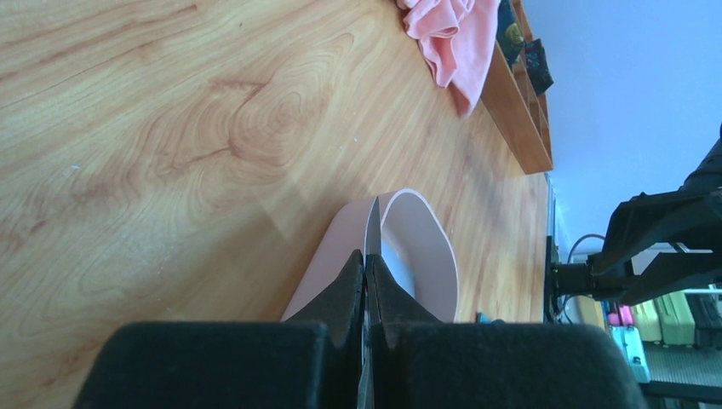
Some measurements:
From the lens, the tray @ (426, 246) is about 0.25 meters away.
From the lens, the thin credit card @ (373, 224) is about 0.17 meters away.
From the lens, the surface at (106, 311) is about 0.12 meters away.
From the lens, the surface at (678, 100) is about 0.73 meters away.
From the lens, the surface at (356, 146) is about 0.25 meters away.
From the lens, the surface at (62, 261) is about 0.11 meters away.
